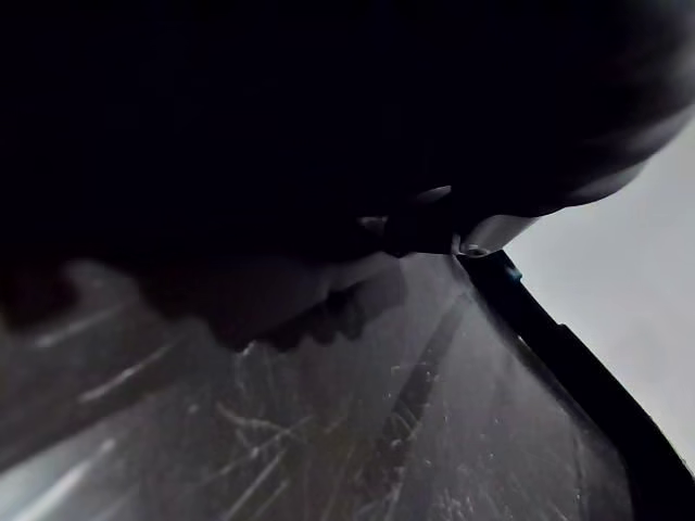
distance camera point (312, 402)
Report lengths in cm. 9.0
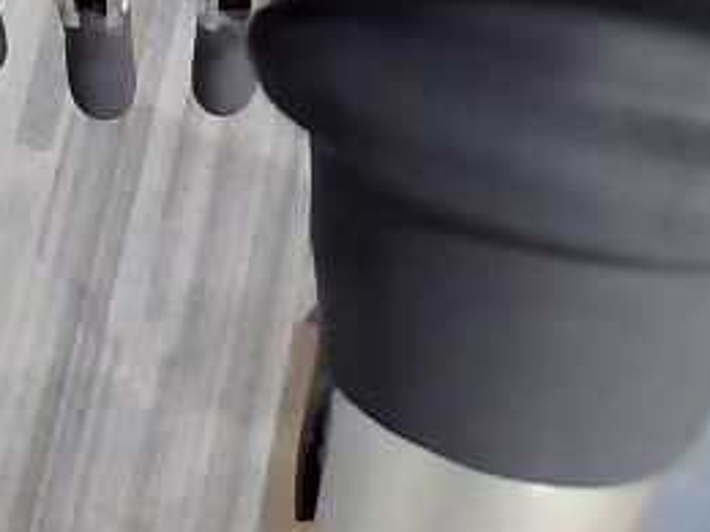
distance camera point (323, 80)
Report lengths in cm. 6.4
